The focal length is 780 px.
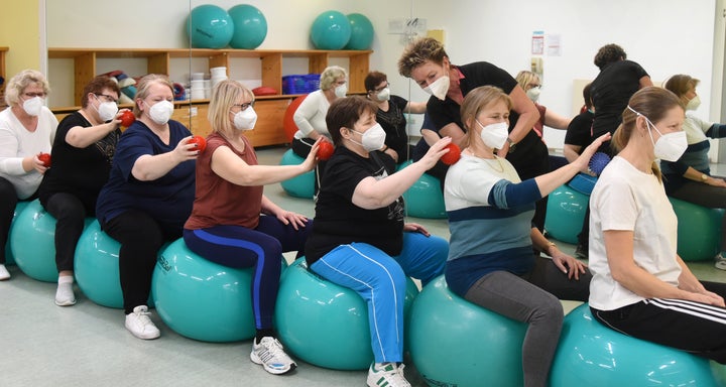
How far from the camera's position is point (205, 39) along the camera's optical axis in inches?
232

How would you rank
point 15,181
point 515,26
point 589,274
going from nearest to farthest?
point 589,274, point 15,181, point 515,26

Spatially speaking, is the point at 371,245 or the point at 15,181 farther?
the point at 15,181

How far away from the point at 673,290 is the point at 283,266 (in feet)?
5.40

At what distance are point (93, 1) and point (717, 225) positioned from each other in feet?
15.4

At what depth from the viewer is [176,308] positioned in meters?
3.30

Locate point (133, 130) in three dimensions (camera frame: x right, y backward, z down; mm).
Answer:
(-1041, -3518, -286)

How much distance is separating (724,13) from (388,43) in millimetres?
2646

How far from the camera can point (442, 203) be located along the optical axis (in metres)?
5.66

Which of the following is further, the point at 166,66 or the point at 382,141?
the point at 166,66

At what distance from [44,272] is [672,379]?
323 cm

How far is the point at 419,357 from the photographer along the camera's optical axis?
9.11 ft

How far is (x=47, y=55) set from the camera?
5957mm

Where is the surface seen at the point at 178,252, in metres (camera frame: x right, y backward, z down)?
(-0.79, -3.33, 0.25)

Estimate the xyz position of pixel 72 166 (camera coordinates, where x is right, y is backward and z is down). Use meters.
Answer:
(-1.51, -4.03, -0.14)

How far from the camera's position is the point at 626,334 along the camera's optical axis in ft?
7.86

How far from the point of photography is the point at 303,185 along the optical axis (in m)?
6.06

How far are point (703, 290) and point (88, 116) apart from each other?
9.81ft

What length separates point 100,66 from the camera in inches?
225

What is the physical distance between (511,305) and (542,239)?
54cm

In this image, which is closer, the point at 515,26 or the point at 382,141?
the point at 382,141

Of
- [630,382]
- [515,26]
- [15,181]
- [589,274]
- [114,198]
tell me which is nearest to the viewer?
[630,382]

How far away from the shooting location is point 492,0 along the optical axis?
5.23m
